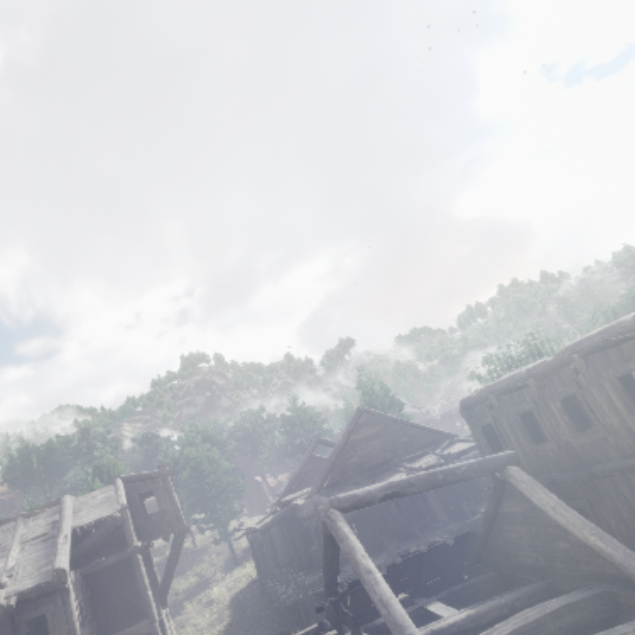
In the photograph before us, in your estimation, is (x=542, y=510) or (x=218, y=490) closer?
(x=542, y=510)

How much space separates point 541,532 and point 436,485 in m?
2.47

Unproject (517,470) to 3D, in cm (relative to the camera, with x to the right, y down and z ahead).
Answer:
(486, 374, 1549)

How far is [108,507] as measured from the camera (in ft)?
78.9

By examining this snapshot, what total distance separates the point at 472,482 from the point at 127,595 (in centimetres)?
1853

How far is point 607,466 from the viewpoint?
15958 mm

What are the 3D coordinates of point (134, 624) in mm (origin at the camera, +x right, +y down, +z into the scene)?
(-8216, 13119, 24493)

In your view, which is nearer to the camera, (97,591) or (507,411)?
(507,411)

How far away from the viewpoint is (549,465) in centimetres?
1823

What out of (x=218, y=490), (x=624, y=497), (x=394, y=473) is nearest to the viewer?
(x=624, y=497)

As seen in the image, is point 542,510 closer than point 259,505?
Yes

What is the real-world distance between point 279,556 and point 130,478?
16.0m

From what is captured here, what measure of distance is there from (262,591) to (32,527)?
15.7 m

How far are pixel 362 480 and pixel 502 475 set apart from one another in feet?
45.9

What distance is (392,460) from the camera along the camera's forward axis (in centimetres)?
3002

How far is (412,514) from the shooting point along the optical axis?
2885 centimetres

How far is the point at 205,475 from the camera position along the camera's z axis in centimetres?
4366

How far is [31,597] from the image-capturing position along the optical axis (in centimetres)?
1990

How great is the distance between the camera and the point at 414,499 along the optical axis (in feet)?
94.7

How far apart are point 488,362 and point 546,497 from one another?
19024 millimetres

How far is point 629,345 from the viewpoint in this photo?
14.1m

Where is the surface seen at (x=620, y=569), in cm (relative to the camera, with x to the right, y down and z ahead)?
(564, 473, 1235)

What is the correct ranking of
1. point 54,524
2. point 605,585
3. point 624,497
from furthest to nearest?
point 54,524 > point 624,497 > point 605,585
